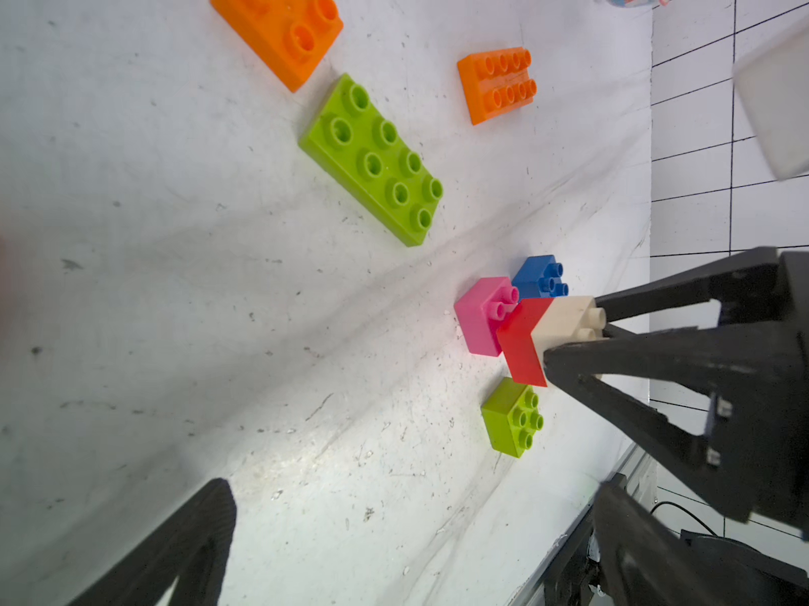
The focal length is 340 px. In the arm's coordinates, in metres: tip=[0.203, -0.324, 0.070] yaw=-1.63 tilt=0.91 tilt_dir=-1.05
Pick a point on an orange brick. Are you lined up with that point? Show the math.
Orange brick: at (498, 87)
Spot straight below the gripper: (316, 442)
Gap right in the picture ≈ 0.111 m
Gap up in the picture ≈ 0.167 m
Picture right, in the arm's axes = (cos(yaw), sin(yaw)) = (cos(-1.63), sin(-1.63)) = (-0.059, -0.998)
Picture up, in the arm's axes = (-sin(yaw), cos(yaw)) = (0.998, -0.059)
Move = gap right × picture right + gap up × picture up = 0.111 × (-0.059, -0.998) + 0.167 × (0.998, -0.059) = (0.160, -0.121) m
Goal = tip + move = (0.203, -0.324) + (0.160, -0.121) = (0.363, -0.445) m
Length of the move = √(0.160² + (-0.121)²) = 0.201 m
Lined up (within 0.02 m)? 0.201 ≥ 0.02, so no
